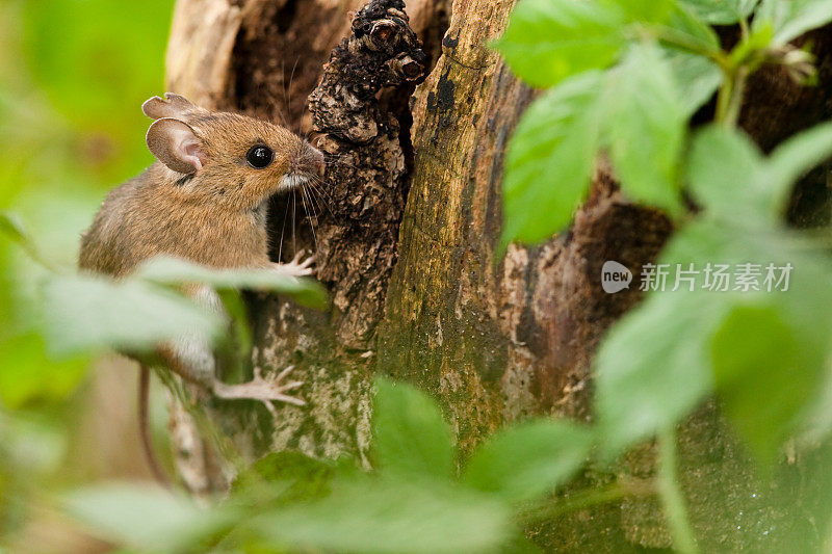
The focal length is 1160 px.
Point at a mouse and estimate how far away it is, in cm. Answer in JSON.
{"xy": [203, 223], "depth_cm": 25.2}
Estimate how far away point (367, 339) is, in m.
0.210
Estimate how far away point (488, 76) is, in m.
0.185
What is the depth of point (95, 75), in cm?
29.2
